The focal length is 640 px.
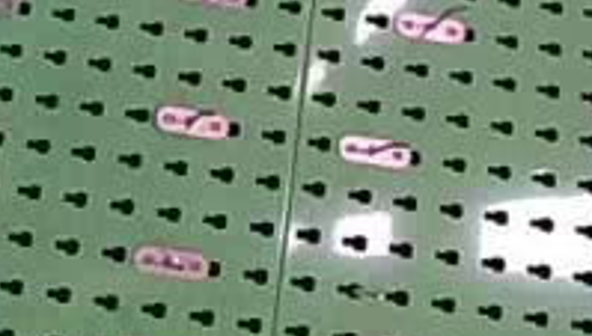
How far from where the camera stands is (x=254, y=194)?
0.70 metres

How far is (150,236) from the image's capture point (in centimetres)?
66.9

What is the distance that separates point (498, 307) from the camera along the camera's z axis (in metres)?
0.76

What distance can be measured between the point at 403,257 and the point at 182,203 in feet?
0.79

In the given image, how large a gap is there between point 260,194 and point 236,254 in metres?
0.07

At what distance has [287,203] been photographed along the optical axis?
2.312 feet

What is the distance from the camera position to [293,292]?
0.70 m

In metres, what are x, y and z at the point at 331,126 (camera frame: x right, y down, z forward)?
(0.036, -0.046, 0.724)

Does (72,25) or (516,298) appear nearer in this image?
(72,25)

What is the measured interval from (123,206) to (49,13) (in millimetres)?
231

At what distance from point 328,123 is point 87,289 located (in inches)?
12.38

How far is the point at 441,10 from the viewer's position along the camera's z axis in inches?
30.19

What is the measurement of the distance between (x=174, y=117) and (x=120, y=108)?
2.34 inches

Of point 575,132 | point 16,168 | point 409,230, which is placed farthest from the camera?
point 575,132

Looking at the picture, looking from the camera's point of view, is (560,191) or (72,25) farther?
(560,191)

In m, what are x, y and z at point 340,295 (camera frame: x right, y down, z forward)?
(0.042, 0.133, 0.706)

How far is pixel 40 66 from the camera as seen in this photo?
0.66 meters

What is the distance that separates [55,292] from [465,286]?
438 millimetres

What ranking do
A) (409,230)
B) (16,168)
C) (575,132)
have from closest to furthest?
(16,168) → (409,230) → (575,132)

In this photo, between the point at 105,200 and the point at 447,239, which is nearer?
the point at 105,200

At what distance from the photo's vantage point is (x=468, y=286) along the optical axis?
0.74m

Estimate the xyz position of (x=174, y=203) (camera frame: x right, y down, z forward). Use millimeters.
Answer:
(-131, 38, 677)

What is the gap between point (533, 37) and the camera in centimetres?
78.6
